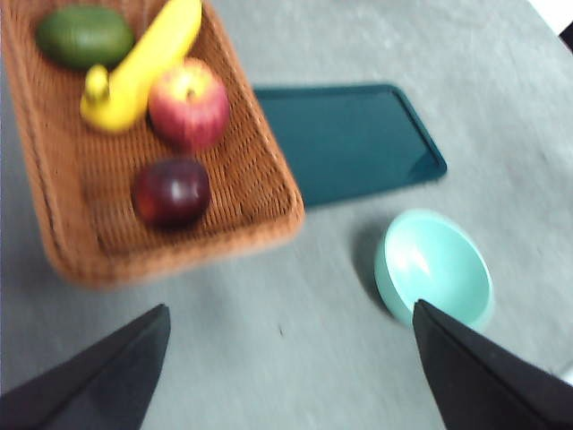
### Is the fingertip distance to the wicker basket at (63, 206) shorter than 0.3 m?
yes

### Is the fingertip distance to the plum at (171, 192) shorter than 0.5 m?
yes

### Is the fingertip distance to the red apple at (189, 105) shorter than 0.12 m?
no

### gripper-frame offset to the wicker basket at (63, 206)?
0.162 m to the left, 0.024 m down and 0.166 m forward

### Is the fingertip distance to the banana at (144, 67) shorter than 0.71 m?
yes

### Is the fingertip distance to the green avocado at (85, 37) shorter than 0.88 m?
yes

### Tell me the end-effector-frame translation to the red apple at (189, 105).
0.090 m to the left, 0.037 m up and 0.256 m forward

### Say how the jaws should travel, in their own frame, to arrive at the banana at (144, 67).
0.135 m to the left, 0.067 m up and 0.287 m forward

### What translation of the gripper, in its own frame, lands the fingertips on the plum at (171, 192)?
0.096 m to the left, 0.024 m down and 0.200 m forward

